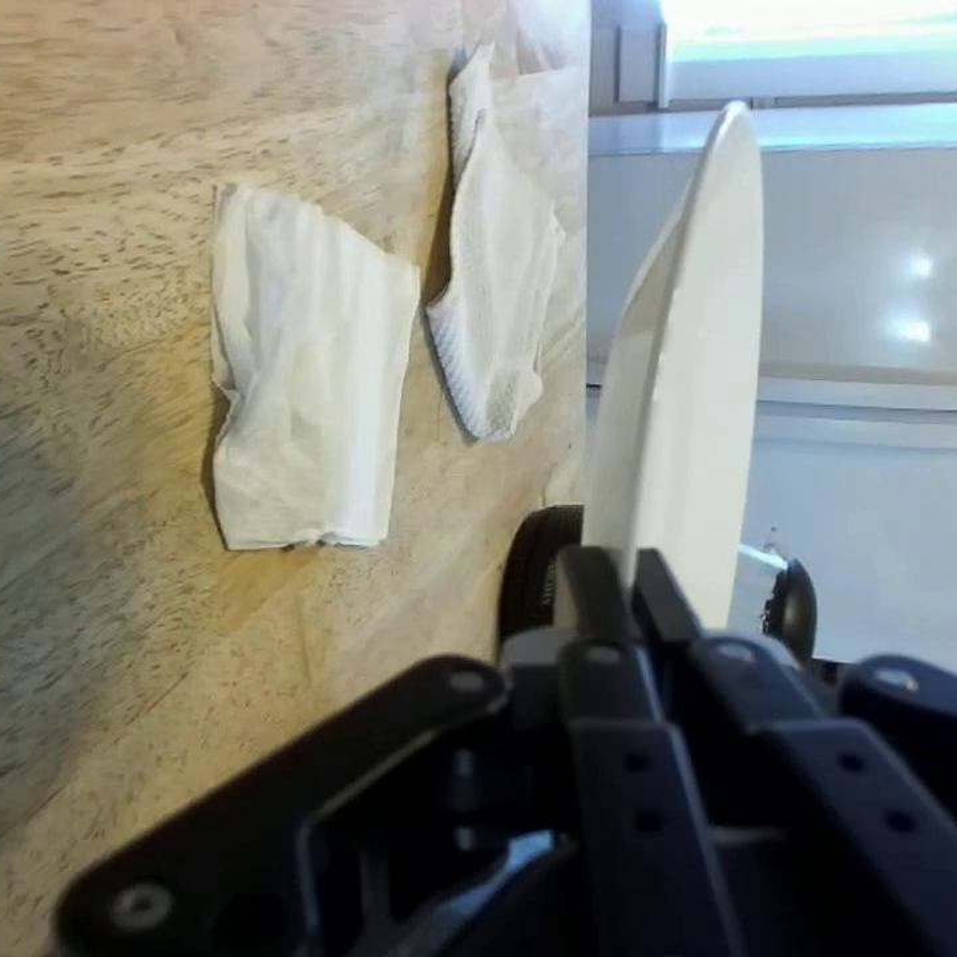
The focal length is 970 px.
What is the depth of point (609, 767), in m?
0.097
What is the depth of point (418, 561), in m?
0.576
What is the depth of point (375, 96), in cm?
46.5
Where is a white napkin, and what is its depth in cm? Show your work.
Pixel: (315, 294)
Edges: (311, 543), (317, 209)
Span in pixels = √((317 − 311)² + (543 − 209)²) = 334 px
Actual span ≈ 14.2 cm
Distance from the camera = focal length × actual span / span in pixels = 970 × 14.2 / 334 = 41.2 cm
